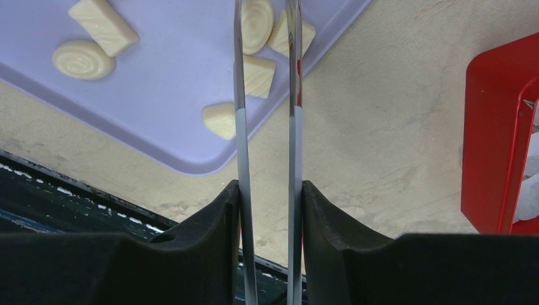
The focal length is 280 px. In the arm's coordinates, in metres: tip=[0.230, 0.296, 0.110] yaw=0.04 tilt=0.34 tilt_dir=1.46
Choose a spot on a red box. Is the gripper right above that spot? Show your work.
Red box: at (502, 73)
Where the gripper would land: (267, 119)
Offset right in the image ≈ 0.165 m
Offset up in the image ≈ 0.040 m
Image right, in the arm's axes = (cos(yaw), sin(yaw)) = (cos(0.04), sin(0.04)) = (0.999, 0.040)
Image up, in the arm's axes = (-sin(yaw), cos(yaw)) = (-0.040, 0.999)
Move = offset right × image right + offset up × image up = 0.165 × (0.999, 0.040) + 0.040 × (-0.040, 0.999) = (0.163, 0.047) m
Goal = tip + move = (0.230, 0.296) + (0.163, 0.047) = (0.393, 0.343) m
Distance to move = √(0.163² + 0.047²) = 0.170 m
Lined up (within 0.02 m)? 0.170 ≥ 0.02, so no
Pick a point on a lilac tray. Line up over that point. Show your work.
Lilac tray: at (143, 104)
Where the gripper would land: (267, 119)
Offset right in the image ≈ -0.099 m
Offset up in the image ≈ 0.011 m
Image right, in the arm's axes = (cos(yaw), sin(yaw)) = (cos(0.04), sin(0.04)) = (0.999, 0.040)
Image up, in the arm's axes = (-sin(yaw), cos(yaw)) = (-0.040, 0.999)
Move = offset right × image right + offset up × image up = -0.099 × (0.999, 0.040) + 0.011 × (-0.040, 0.999) = (-0.099, 0.007) m
Goal = tip + move = (0.230, 0.296) + (-0.099, 0.007) = (0.131, 0.303) m
Distance to move = √((-0.099)² + 0.007²) = 0.099 m
Lined up before the move (within 0.02 m)? 0.099 ≥ 0.02, so no
